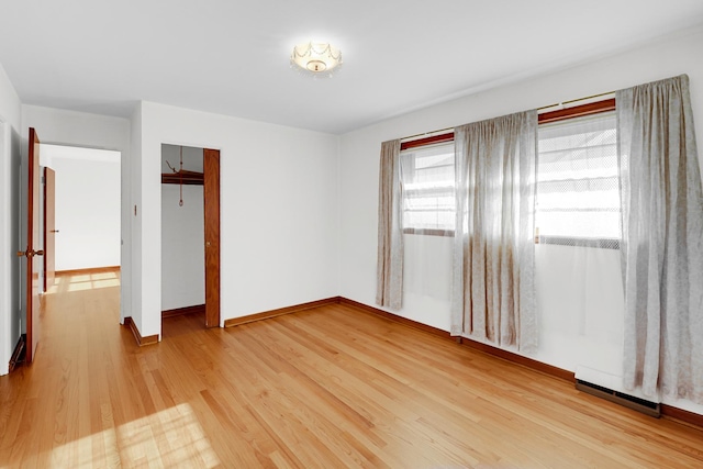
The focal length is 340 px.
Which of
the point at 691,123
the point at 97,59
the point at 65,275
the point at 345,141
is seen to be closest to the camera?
the point at 691,123

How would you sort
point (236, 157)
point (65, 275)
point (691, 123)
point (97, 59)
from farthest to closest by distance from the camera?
1. point (65, 275)
2. point (236, 157)
3. point (97, 59)
4. point (691, 123)

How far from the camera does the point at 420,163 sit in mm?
3939

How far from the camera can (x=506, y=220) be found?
9.90ft

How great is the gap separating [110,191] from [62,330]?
5.12 meters

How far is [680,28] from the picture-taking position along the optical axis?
84.9 inches

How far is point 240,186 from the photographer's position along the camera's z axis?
4.17 metres

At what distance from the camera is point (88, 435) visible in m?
2.06

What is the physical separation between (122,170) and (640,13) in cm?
503

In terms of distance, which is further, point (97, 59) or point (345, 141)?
point (345, 141)

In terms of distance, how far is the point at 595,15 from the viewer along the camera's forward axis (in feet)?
6.63

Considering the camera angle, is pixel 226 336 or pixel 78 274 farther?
pixel 78 274

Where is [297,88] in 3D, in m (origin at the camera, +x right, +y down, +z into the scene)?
(-0.51, -1.38, 3.17)

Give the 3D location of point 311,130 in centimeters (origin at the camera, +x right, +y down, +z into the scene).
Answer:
(-57, -149, 480)

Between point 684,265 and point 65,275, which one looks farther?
point 65,275

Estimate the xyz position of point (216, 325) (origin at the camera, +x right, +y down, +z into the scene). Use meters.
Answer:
(-1.63, 1.11, 4.09)

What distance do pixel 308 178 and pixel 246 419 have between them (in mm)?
3303

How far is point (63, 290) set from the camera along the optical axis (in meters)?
5.98

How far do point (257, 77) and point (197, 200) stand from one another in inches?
98.3

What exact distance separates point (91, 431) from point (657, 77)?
14.4ft

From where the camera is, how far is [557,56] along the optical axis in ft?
8.33

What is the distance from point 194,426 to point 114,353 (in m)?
1.76

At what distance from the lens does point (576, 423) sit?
87.2 inches
